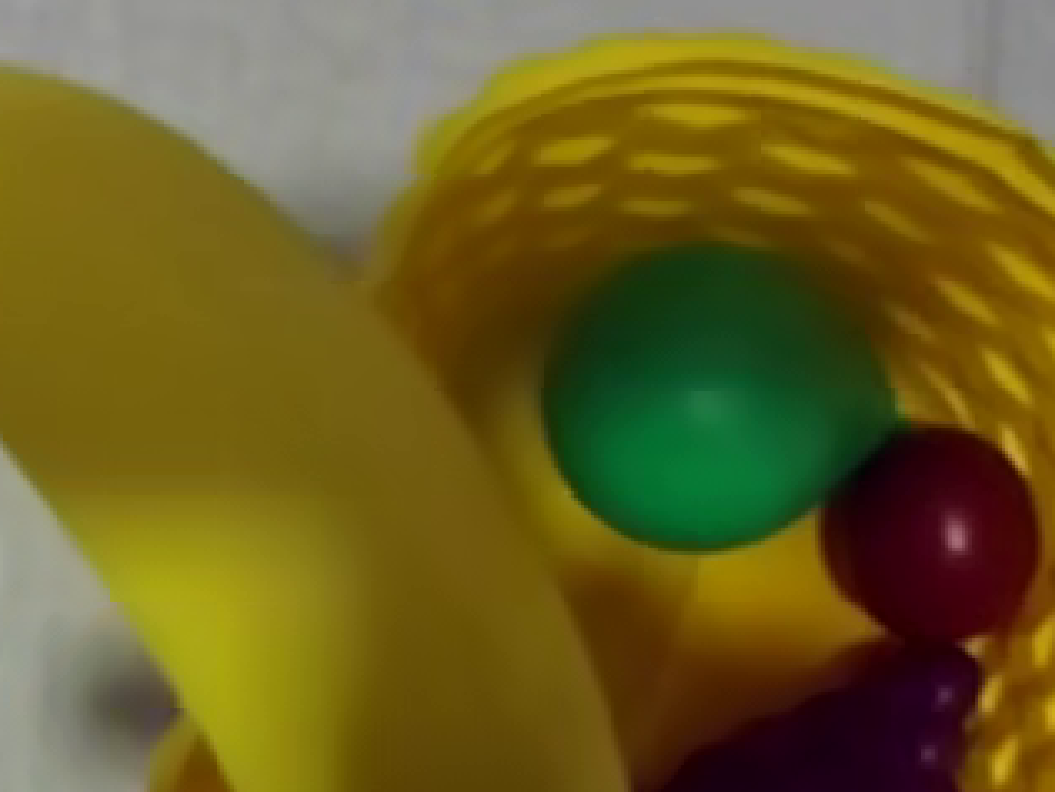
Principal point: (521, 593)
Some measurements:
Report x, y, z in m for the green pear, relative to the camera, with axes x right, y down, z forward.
[0.036, -0.037, 0.239]

